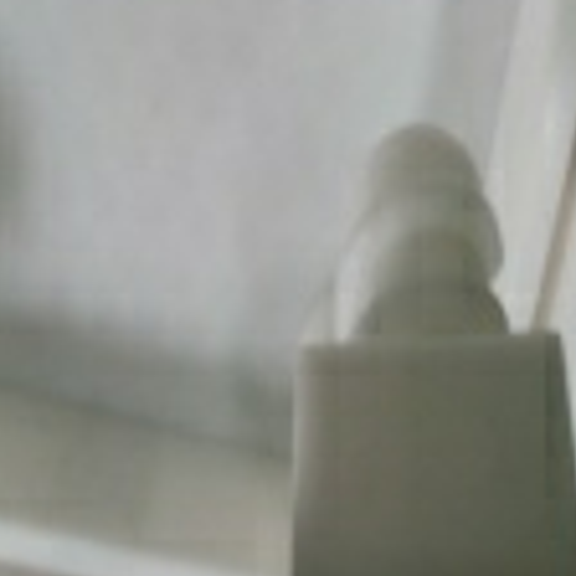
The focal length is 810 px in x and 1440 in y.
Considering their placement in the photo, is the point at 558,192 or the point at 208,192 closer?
the point at 558,192

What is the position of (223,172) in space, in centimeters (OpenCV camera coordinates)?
(-1.4, -1.4, 17.8)

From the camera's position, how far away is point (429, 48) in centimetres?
16.6

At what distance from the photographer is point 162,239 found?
0.184 metres

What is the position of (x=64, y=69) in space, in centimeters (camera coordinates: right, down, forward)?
(-4.4, -2.5, 17.1)

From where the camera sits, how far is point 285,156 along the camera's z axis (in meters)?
0.176

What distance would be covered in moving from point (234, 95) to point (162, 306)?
3.6 cm

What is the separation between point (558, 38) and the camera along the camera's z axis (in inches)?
6.02

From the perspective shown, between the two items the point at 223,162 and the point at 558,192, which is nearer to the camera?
the point at 558,192

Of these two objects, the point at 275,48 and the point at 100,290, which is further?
the point at 100,290

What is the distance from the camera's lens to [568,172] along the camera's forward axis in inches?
5.99

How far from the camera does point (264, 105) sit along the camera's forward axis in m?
0.172

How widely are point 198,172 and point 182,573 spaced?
0.052m

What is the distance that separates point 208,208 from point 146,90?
0.064 ft

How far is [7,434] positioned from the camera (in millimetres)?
197

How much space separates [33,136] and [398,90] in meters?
0.076

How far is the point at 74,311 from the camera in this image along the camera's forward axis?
192 mm

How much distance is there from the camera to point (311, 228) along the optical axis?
0.182 meters

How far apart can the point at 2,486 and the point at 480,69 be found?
11.8 cm

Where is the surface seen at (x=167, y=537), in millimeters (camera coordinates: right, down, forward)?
(-28, 32, 192)

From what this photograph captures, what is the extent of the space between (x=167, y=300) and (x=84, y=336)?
0.067 ft
